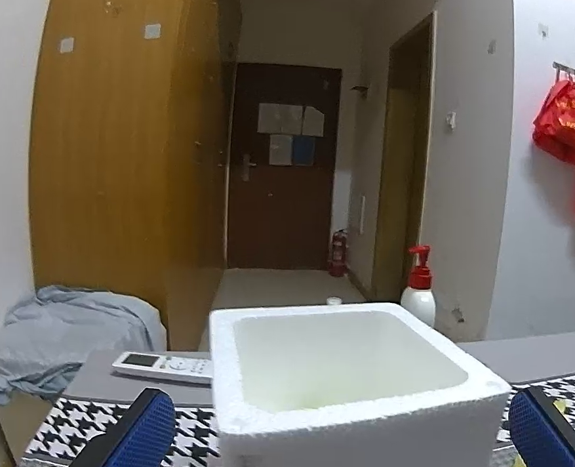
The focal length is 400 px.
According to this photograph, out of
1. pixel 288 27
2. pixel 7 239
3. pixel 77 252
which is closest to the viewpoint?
pixel 7 239

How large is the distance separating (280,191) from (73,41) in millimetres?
2846

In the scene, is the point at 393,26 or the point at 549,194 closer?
the point at 549,194

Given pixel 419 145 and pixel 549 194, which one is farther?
pixel 419 145

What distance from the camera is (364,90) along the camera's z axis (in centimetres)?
349.7

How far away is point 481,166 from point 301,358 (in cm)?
153.4

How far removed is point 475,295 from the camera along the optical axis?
158.3 cm

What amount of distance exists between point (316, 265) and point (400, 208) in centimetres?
141.9

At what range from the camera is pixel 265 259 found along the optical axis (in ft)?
13.459

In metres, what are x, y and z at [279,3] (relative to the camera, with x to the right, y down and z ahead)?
(-0.140, -2.211, 3.440)

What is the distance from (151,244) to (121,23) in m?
0.860

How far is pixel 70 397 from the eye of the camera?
44.3cm

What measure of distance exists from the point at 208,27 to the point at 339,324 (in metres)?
2.020

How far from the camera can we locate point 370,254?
316.0 cm

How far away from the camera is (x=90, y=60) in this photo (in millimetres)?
1309

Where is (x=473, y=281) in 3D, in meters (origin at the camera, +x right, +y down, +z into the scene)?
(0.801, 0.200, 1.604)

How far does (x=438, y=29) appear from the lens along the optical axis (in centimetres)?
200.2

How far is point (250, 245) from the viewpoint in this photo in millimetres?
4068

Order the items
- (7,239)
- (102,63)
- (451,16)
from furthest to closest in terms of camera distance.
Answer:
(451,16)
(102,63)
(7,239)

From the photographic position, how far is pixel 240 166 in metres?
3.943

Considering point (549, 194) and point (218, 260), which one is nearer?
point (549, 194)

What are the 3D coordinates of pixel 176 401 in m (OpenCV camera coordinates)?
(-0.145, 0.204, 0.462)

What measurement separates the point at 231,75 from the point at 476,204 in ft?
8.746
